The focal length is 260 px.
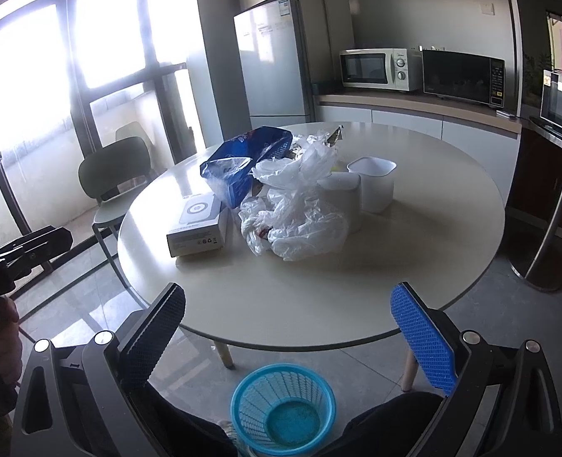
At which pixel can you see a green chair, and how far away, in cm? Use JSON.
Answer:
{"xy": [116, 183], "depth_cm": 148.0}

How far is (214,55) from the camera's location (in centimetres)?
164.3

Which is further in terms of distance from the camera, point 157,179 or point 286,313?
point 157,179

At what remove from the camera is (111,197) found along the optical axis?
1.603m

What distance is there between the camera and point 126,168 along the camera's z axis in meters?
1.481

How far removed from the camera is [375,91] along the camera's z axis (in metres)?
1.333

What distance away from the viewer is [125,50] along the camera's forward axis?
158.3 cm

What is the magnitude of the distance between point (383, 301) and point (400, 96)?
1350 millimetres

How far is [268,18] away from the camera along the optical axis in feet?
4.135

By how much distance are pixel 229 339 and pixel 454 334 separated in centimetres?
20.7

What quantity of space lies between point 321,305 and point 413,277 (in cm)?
10.6

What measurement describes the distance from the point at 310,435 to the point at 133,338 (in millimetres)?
842

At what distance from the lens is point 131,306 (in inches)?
50.57

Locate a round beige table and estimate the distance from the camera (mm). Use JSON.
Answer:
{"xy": [435, 217], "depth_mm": 325}

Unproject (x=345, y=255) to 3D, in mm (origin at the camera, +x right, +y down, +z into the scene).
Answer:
(77, 32, 301)

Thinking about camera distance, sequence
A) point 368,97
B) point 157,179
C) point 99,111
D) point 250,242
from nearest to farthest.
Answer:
point 250,242
point 157,179
point 368,97
point 99,111

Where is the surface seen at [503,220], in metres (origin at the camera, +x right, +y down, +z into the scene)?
(0.336, -0.007, 0.283)

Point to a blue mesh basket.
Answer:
[284,407]

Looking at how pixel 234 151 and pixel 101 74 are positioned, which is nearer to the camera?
pixel 234 151

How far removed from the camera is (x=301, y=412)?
698 millimetres

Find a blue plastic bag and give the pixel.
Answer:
[244, 158]
